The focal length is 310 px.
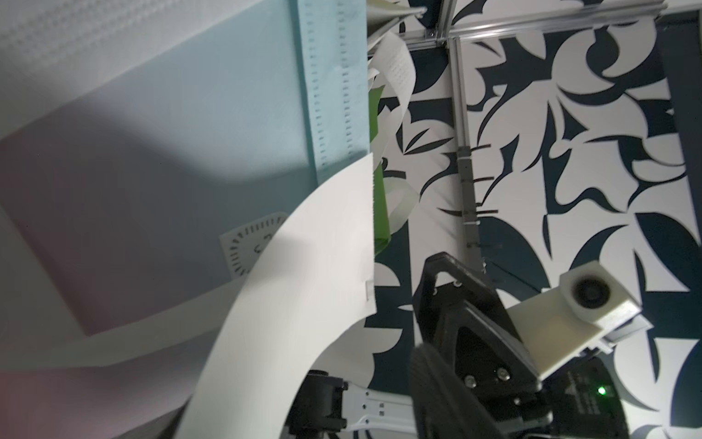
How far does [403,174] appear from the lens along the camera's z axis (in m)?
0.862

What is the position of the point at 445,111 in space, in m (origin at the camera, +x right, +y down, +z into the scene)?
(0.259, -0.283, 0.859)

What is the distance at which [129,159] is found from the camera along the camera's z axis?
86mm

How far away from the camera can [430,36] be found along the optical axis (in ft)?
2.791

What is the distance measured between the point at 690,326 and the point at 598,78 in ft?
1.832

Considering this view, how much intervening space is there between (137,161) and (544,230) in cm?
89.4

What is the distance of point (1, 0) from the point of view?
58mm

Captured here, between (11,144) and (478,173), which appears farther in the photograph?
(478,173)

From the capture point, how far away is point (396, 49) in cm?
17.6

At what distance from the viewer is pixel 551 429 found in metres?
0.263

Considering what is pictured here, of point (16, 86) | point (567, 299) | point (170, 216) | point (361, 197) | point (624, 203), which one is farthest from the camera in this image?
point (624, 203)

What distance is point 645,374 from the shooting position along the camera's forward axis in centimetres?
75.4

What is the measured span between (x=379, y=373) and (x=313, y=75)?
835 millimetres

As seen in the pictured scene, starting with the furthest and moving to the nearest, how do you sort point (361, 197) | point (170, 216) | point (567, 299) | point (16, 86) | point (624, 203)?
1. point (624, 203)
2. point (567, 299)
3. point (361, 197)
4. point (170, 216)
5. point (16, 86)

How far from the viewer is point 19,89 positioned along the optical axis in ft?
0.214

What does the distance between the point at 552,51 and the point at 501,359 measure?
908 mm

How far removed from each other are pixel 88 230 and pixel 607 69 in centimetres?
108.4

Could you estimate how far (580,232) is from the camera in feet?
2.600

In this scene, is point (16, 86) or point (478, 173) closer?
point (16, 86)

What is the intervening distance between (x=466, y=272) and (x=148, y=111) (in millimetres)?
216

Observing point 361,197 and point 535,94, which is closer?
point 361,197

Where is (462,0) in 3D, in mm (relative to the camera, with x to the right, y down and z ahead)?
(275, -512, 748)

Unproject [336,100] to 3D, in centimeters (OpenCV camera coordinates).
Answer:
(-0.6, -4.3, 11.4)
